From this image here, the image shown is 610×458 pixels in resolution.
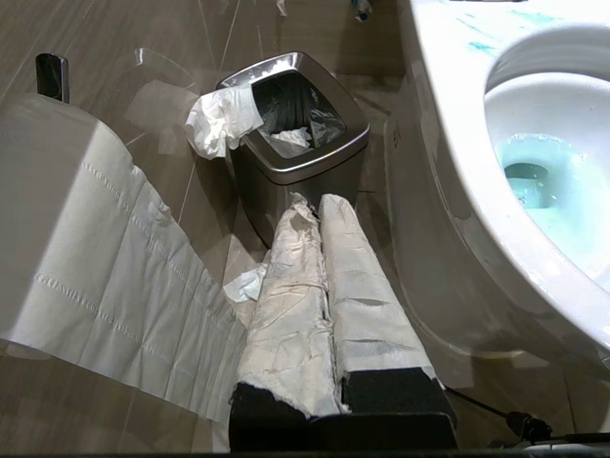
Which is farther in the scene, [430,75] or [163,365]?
[430,75]

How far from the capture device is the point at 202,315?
340 mm

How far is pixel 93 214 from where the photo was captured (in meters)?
0.187

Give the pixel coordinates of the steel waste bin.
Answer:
(302,152)

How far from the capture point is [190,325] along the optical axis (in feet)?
1.047

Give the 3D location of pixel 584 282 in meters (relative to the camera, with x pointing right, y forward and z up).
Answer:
(0.235, 0.364, -0.045)

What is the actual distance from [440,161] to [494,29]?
20.0cm

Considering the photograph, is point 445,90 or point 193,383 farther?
point 445,90

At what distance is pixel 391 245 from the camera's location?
0.889 meters

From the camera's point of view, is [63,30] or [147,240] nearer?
[147,240]

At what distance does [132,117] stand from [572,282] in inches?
17.03

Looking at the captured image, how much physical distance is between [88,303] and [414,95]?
1.567 feet

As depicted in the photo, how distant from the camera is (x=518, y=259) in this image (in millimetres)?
372

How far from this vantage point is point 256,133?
2.062 ft

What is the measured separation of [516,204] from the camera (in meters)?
0.403

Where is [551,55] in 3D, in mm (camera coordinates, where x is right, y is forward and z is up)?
(309, 545, 218)

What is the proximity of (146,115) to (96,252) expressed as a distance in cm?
29.3

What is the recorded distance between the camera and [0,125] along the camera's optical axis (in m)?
0.169
